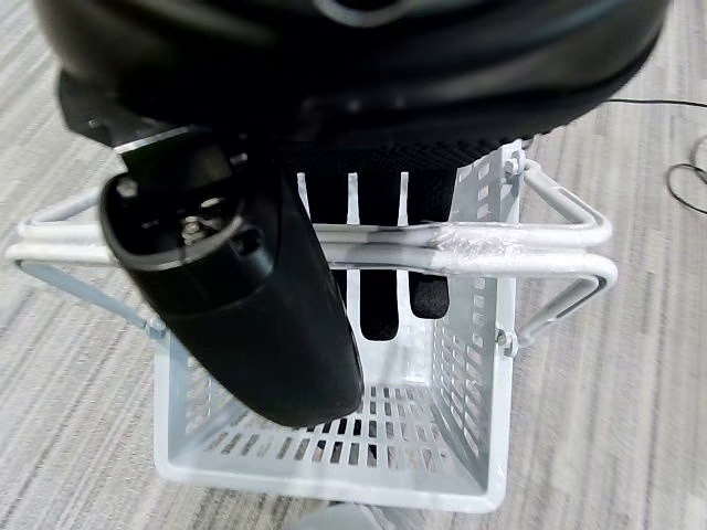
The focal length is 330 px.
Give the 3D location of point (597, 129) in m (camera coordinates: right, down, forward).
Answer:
(0.624, -0.367, 0.854)

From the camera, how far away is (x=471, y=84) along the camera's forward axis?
4.7 cm

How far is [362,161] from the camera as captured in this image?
71 mm

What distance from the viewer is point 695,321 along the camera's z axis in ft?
2.176

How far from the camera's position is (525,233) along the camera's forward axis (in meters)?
0.103

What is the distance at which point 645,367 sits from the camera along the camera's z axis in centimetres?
62.9

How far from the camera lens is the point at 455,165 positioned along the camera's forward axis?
3.08 inches

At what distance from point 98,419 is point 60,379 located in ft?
0.375

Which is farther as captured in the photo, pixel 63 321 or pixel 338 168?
pixel 63 321

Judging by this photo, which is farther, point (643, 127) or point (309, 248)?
point (643, 127)

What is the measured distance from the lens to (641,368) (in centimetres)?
62.8

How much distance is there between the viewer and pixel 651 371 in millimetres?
625

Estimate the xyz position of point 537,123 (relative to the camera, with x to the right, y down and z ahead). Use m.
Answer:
(0.031, -0.025, 0.056)

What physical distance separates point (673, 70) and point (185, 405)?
140.4 centimetres

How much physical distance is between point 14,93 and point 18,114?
9.0cm

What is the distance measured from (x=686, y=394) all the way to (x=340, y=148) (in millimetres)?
866

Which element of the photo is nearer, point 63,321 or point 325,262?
point 325,262

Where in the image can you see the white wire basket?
(331,443)
